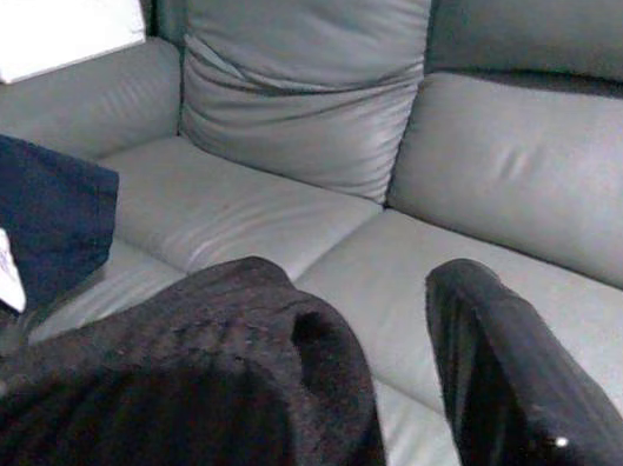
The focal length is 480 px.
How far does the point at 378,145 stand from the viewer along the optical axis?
75.2 cm

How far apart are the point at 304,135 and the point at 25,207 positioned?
0.445 metres

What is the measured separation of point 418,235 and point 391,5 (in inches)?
13.22

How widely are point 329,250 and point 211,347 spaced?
0.583 metres

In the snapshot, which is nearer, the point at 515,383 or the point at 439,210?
the point at 515,383

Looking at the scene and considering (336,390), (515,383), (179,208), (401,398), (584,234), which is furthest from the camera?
(179,208)

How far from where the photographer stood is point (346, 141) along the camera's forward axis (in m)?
0.760

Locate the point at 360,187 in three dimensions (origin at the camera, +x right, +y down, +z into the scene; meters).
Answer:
(0.081, -0.072, 0.767)

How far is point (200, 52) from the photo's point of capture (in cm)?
84.0

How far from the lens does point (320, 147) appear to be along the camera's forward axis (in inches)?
30.46

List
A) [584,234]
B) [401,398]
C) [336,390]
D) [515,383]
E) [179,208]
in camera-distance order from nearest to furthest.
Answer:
[515,383]
[336,390]
[401,398]
[584,234]
[179,208]

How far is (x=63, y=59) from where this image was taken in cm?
85.5

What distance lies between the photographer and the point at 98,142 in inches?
33.96

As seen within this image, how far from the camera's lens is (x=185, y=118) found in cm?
90.7

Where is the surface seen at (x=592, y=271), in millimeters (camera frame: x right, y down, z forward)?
(358, 49, 586)

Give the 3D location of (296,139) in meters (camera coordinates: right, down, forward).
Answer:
(-0.025, -0.154, 0.788)

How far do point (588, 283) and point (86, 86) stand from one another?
2.795 feet

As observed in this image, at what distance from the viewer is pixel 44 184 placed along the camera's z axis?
1.450 feet

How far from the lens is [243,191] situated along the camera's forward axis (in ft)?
2.572

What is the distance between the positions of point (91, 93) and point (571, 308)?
830 mm

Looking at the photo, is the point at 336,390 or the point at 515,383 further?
the point at 336,390

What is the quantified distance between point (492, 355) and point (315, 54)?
2.413 feet
